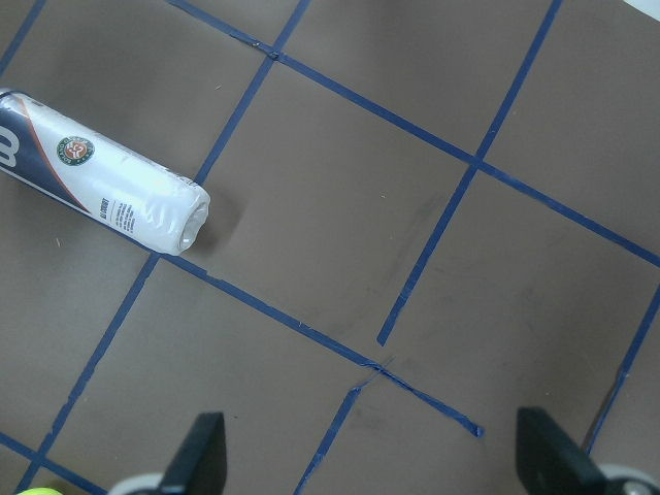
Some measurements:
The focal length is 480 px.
The surface at (203, 131) or the surface at (48, 186), which one's closer? Answer: surface at (48, 186)
What's the z-distance of the surface at (423, 365) from the camera in inches? Leave out the unit. Answer: 19.4
What is the depth value of the surface at (368, 246) in inches? Leave out the unit. Answer: 19.6
Compute the depth of the surface at (124, 98) in camera coordinates. Give it in inches. Leave out the unit. Answer: 19.7
Report the depth value at the surface at (422, 282). Give it in inches. Leave out the unit. Answer: 19.6
What is the distance between the camera and the surface at (586, 209) in inches? Leave out the unit. Answer: 20.0
